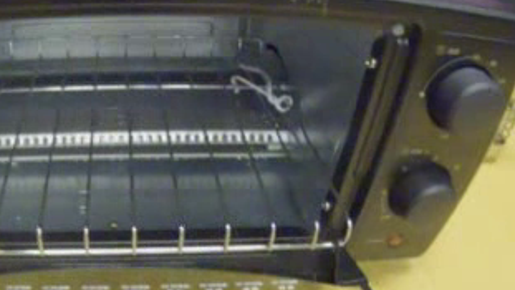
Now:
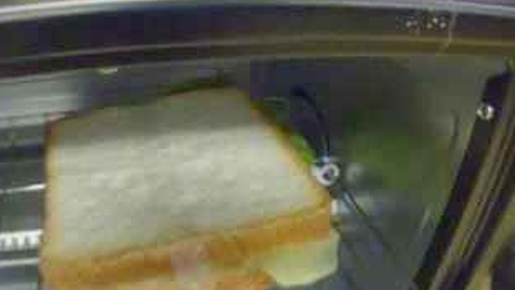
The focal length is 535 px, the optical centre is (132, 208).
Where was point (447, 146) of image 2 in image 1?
[354, 90]
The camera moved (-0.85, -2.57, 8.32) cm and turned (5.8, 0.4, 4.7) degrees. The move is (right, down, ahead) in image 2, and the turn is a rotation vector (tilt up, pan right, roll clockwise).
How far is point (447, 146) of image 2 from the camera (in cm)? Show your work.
In image 1: (354, 90)
Lens distortion: too large to triangulate
Depth by eye ≈ 16.1 cm
